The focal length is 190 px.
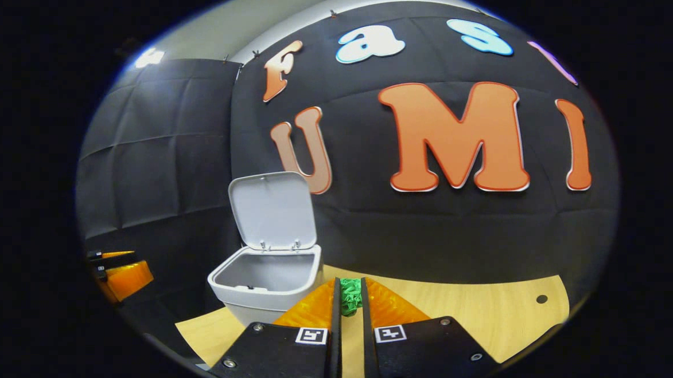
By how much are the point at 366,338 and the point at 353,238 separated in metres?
0.530

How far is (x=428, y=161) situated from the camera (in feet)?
1.299

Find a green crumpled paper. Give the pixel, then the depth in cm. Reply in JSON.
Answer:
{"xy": [351, 295], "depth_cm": 11.5}

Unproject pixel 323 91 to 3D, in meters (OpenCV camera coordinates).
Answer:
(-0.043, -0.354, 0.507)

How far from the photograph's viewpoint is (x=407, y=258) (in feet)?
1.618

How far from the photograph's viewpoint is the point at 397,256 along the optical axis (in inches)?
20.07

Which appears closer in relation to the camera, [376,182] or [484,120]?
[484,120]

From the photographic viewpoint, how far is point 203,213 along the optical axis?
0.774 meters

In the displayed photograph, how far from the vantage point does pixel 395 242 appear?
500 mm

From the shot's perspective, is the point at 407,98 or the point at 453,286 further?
the point at 453,286

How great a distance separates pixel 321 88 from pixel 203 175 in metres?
0.725

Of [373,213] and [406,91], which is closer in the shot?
[406,91]

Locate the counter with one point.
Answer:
(480, 315)

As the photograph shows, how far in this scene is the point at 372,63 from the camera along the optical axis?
0.408m

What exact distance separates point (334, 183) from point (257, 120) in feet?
1.565

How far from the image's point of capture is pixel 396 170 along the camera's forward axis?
0.447 metres

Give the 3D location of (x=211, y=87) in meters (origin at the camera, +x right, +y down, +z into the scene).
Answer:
(-0.737, -0.693, 0.728)

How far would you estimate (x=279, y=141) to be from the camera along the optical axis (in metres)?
0.612

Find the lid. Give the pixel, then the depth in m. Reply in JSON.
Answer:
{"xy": [273, 209], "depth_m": 0.381}

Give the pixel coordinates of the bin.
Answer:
[264,286]

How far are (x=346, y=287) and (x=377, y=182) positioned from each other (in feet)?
1.277
